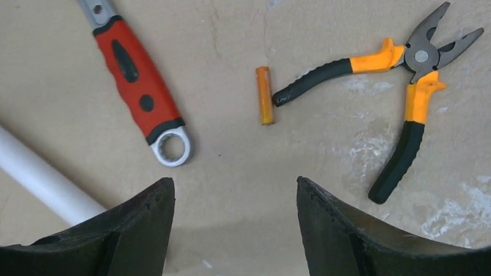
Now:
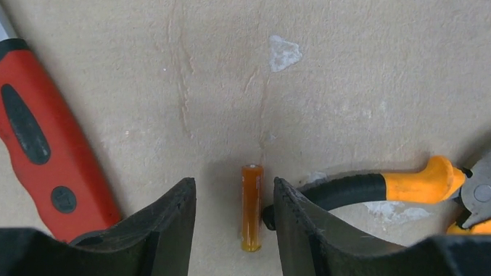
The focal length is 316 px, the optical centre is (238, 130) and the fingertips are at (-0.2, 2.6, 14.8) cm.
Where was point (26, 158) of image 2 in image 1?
[125, 80]
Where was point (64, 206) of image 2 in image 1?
[147, 107]
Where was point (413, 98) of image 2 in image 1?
[363, 9]
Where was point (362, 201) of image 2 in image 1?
[337, 76]
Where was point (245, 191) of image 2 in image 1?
[258, 83]
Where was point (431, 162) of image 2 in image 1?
[382, 45]
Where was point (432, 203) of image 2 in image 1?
[387, 71]
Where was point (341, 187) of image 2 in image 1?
[321, 69]
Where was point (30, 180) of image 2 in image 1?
[126, 93]
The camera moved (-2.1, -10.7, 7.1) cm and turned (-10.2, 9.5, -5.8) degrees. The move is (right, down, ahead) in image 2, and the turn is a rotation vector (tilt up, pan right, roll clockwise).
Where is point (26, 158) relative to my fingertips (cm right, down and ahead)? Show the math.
Match in image 1: (125, 80)
Lens distortion: small
Without the rotation = (125, 80) rotated by (10.2, -9.5, 5.8) degrees = (63, -2)
Disparity in y = -2 − 158 = -160 px
Pixels from centre = -2 − 130 = -132 px
Depth = (focal length × move down − pixels from centre × move ahead) / disparity = (316 × (-10.7) − (-132) × 7.1) / (-160) = (-3381.2 − (-937.2)) / (-160) = -2444 / (-160) = 15.3 cm
Right of the camera = (x − centre x) × depth / focal length = (26 − 238) × 15.3 / 316 = -10.3 cm
Down from the camera = (y − centre y) × depth / focal length = (158 − 130) × 15.3 / 316 = 1.4 cm
From the fingertips = (right, down, depth) − fingertips = (-10.3, 1.4, 15.3) − (-0.2, 2.6, 14.8) = (-10.1, -1.2, 0.5) cm
Between the fingers? no
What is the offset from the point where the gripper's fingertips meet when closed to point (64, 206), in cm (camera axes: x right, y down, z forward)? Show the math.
Match in image 1: (147, 107)
Lens distortion: small
Without the rotation = (147, 107) rotated by (10.2, -9.5, 5.8) degrees = (89, 33)
Disparity in y = 33 − 206 = -173 px
Pixels from centre = 33 − 130 = -97 px
Depth = (focal length × move down − pixels from centre × move ahead) / disparity = (316 × (-10.7) − (-97) × 7.1) / (-173) = (-3381.2 − (-688.7)) / (-173) = -2692.5 / (-173) = 15.6 cm
Right of the camera ≈ -8.8 cm
Down from the camera ≈ 3.8 cm
From the fingertips = (right, down, depth) − fingertips = (-8.8, 3.8, 15.6) − (-0.2, 2.6, 14.8) = (-8.6, 1.2, 0.8) cm
Between the fingers? no
